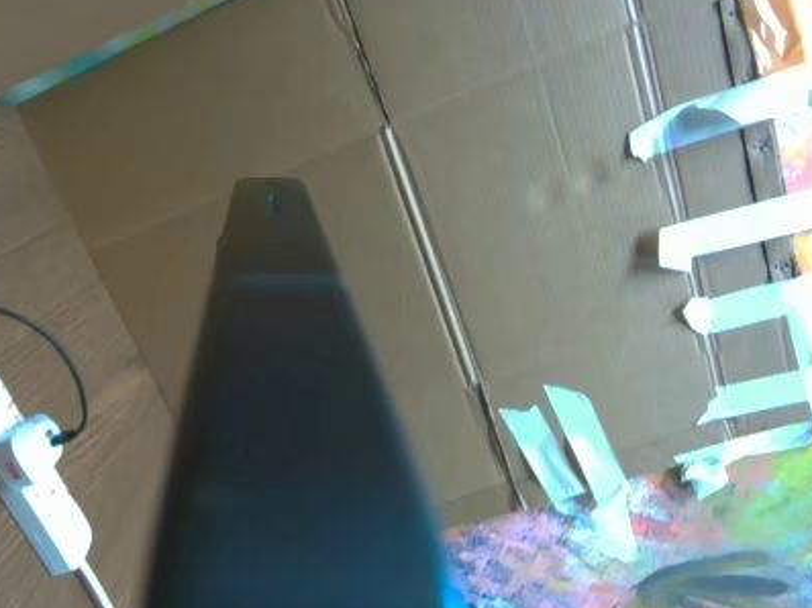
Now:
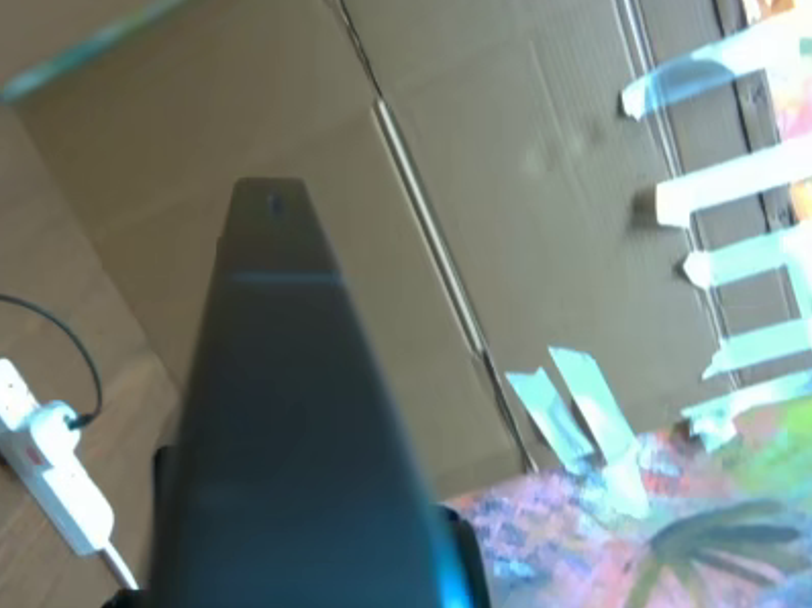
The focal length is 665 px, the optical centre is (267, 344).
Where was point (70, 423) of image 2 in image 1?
[53, 438]
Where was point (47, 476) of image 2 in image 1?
[26, 492]
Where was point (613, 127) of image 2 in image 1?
[619, 168]
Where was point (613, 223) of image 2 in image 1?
[614, 264]
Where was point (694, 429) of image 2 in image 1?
[686, 475]
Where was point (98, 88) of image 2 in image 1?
[105, 98]
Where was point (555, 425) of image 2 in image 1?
[547, 463]
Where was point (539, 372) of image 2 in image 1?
[533, 409]
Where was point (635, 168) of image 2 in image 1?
[639, 210]
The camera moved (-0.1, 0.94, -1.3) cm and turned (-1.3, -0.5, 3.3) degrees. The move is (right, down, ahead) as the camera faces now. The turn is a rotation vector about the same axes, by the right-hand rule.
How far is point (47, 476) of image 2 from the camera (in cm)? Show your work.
In image 1: (26, 492)
Lens distortion: small
Corrected for the turn = (26, 492) rotated by (1.3, 0.5, -3.3) degrees = (42, 489)
Parallax in y = 489 - 476 = 13 px
Pixels from centre = 489 - 344 = 145 px
Depth = (focal length × move down - pixels from centre × move ahead) / parallax = (665 × 0.94 - 145 × (-1.3)) / 13 = (625.1 - (-188.5)) / 13 = 813.6 / 13 = 62.6 cm
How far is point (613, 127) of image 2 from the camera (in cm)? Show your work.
In image 1: (619, 168)
Lens distortion: small
Corrected for the turn = (619, 168) rotated by (1.3, 0.5, -3.3) degrees = (618, 130)
Parallax in x = 618 - 613 = 5 px, too small to triangulate
Depth by eye ≈ 83.7 cm
